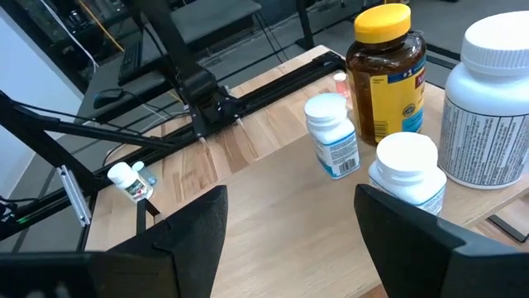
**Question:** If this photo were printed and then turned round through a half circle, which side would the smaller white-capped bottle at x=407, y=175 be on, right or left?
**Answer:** left

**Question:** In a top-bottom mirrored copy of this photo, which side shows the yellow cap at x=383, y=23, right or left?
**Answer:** right

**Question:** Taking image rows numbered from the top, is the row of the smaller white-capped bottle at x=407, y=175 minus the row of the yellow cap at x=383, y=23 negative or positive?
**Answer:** positive

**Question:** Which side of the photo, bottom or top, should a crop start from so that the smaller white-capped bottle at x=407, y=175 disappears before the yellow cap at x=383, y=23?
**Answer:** bottom

